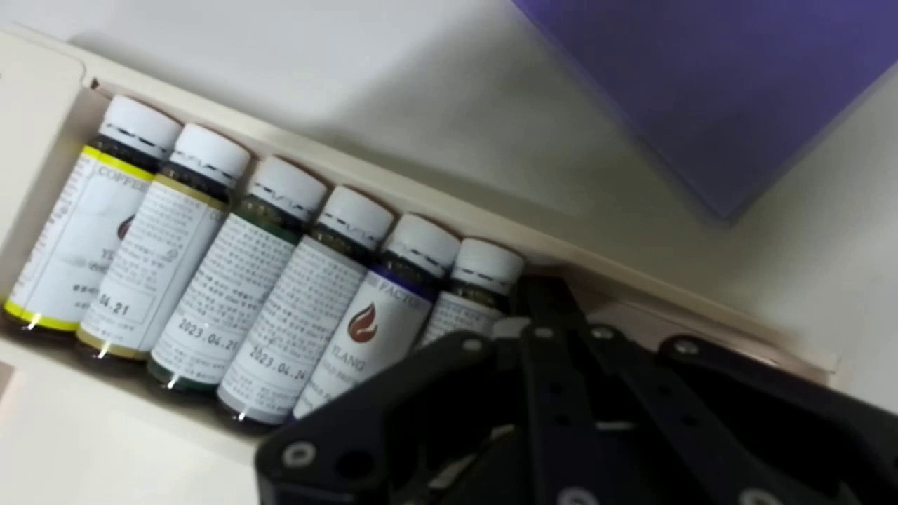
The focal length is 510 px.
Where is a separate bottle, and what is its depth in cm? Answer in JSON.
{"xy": [182, 211], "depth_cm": 15.7}
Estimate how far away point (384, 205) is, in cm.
16.4
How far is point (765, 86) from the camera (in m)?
0.186
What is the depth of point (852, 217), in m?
0.182
